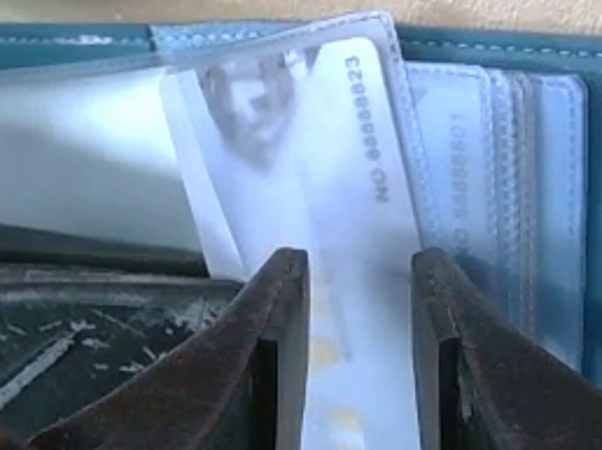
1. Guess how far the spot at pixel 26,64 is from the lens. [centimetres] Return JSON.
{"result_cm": 20.3}
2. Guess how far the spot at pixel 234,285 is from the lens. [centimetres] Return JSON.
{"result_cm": 18.0}
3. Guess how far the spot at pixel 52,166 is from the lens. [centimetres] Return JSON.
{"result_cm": 19.5}
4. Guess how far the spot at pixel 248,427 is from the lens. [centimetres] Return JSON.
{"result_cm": 8.3}
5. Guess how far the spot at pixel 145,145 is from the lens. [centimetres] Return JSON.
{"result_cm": 18.1}
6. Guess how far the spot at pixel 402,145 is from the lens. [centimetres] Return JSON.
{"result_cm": 14.8}
